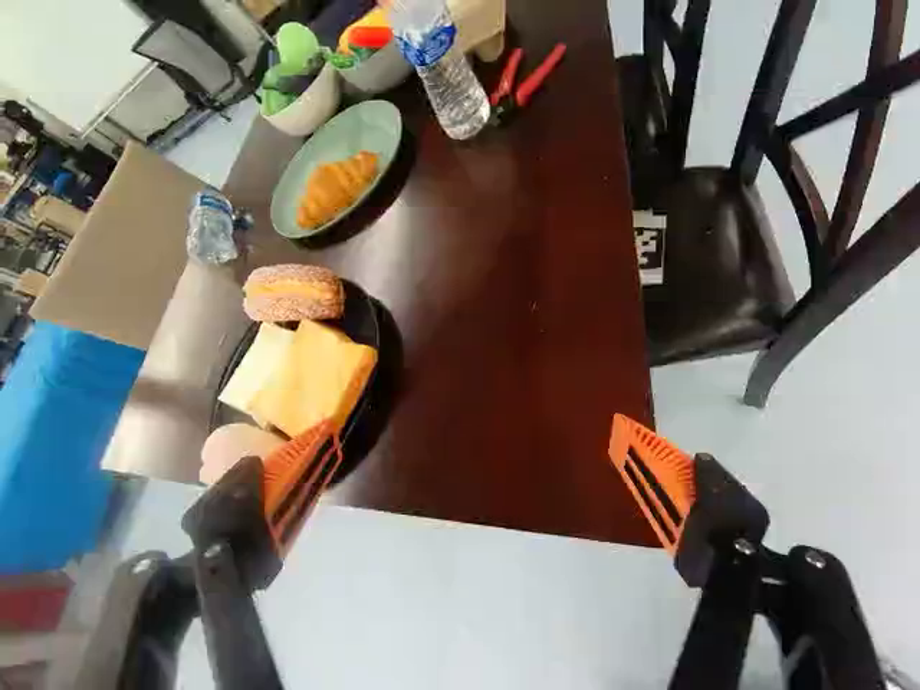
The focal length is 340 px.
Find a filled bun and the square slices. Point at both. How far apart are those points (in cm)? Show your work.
Filled bun: pixel (295, 295), depth ~ 35.9 cm
Square slices: pixel (319, 377), depth ~ 32.7 cm
Gap in the image plane ~ 9.3 cm
Depth gap = 35.9 - 32.7 = 3.2 cm
Total distance = sqrt(gap in the image plane**2 + depth gap**2) = sqrt(9.3**2 + 3.2**2) = 9.8 cm
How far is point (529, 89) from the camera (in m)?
0.395
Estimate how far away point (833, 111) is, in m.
0.384
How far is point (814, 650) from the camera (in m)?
0.080
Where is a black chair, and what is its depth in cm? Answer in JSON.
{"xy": [705, 265], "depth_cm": 54.6}
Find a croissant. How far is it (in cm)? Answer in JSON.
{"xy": [341, 189], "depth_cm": 46.1}
